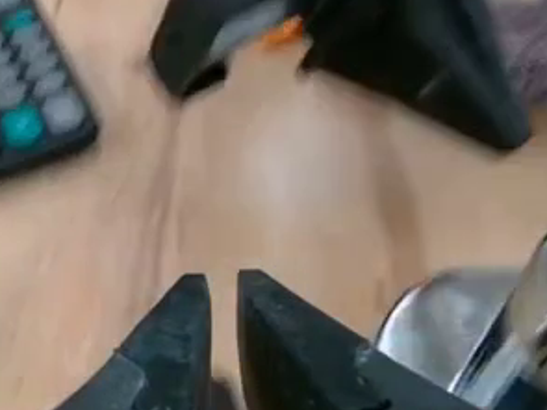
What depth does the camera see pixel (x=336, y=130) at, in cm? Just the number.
31.6
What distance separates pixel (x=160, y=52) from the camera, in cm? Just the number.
19.2
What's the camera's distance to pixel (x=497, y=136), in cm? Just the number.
22.5
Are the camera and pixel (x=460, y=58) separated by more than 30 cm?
No.
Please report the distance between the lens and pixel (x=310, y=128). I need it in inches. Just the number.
12.4
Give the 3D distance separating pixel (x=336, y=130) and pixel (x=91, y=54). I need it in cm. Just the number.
15.4
